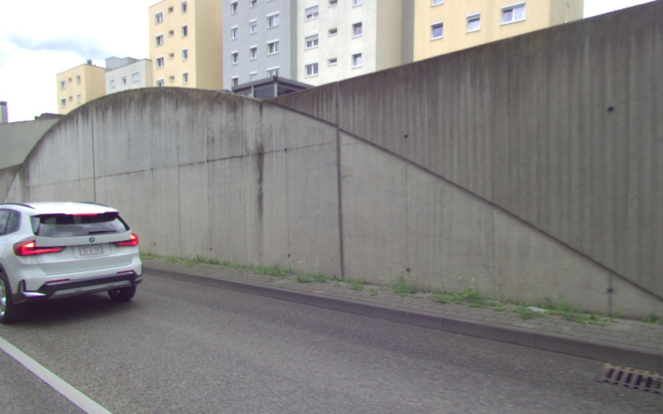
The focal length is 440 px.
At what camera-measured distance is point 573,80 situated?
5.24 metres

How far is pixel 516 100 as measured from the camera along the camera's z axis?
5598 mm

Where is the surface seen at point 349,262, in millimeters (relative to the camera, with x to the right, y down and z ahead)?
(294, 899, 7354)

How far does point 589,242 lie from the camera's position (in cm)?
515

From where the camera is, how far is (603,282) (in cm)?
512

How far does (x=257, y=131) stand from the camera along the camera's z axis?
28.7 ft

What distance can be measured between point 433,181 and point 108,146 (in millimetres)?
10819

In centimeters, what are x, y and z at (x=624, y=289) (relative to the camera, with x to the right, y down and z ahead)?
(318, 87, 496)

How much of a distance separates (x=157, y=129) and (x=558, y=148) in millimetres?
9378

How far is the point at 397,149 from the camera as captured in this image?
265 inches

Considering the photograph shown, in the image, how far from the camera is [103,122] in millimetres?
13330

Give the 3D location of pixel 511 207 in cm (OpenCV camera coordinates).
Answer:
(227, 1, 570)

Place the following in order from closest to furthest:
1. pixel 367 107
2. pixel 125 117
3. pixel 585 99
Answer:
pixel 585 99 < pixel 367 107 < pixel 125 117

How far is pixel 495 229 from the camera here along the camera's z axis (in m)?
5.80

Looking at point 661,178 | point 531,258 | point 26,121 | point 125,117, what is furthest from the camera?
point 26,121

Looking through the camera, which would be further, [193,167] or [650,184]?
[193,167]

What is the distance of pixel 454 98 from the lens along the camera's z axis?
611 cm

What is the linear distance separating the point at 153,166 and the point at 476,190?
8.71 m

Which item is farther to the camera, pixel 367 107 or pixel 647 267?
pixel 367 107

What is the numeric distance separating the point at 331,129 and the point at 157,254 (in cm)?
340

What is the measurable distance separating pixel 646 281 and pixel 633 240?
1.43 ft

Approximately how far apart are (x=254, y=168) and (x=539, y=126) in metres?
5.27
